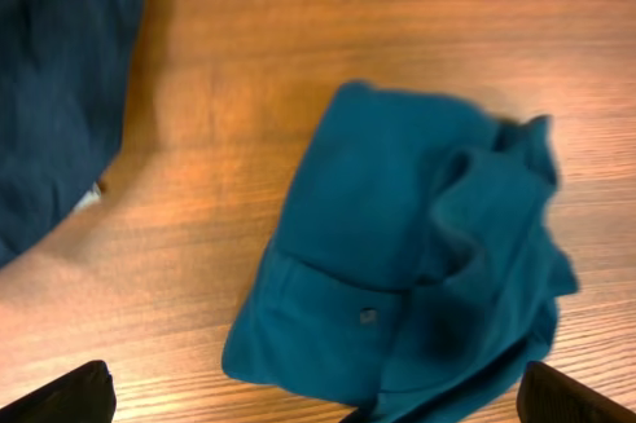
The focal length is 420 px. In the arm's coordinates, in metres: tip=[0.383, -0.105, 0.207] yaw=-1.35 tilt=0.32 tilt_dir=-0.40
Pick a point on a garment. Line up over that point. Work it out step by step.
Garment: at (398, 321)
Spot straight below the gripper: (261, 220)
Offset right in the picture ≈ 0.088 m
Offset up in the picture ≈ -0.063 m
Picture right, in the arm's axes = (cos(yaw), sin(yaw)) = (cos(-1.35), sin(-1.35)) = (0.219, -0.976)
Picture up, in the arm's axes = (-sin(yaw), cos(yaw)) = (0.976, 0.219)
Move = offset right * picture right + offset up * picture up = 0.088 * (0.219, -0.976) + (-0.063) * (0.976, 0.219) = (-0.042, -0.100) m
Target = tip + move = (0.383, -0.105) + (-0.042, -0.100) = (0.341, -0.205) m
Length of the move = sqrt((-0.042)^2 + (-0.100)^2) = 0.108 m
Lined up already (within 0.02 m)? 0.108 >= 0.02, so no
